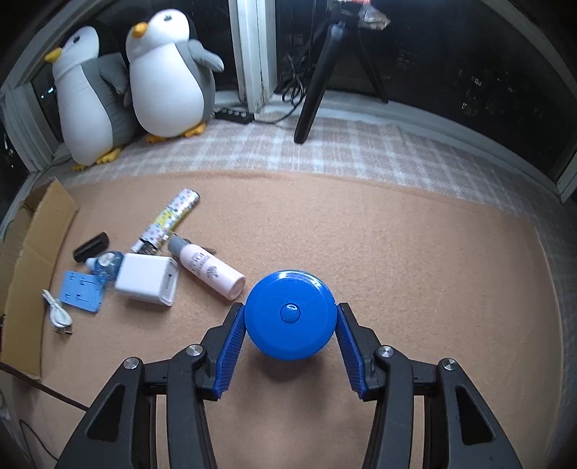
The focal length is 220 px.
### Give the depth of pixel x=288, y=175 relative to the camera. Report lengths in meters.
0.219 m.

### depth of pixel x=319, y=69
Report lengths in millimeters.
186 mm.

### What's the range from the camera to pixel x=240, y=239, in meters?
0.181 m.

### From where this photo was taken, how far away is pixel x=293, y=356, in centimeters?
9.8 cm.

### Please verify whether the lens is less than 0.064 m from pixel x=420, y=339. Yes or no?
No.

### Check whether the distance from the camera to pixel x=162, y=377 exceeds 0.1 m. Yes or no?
No.

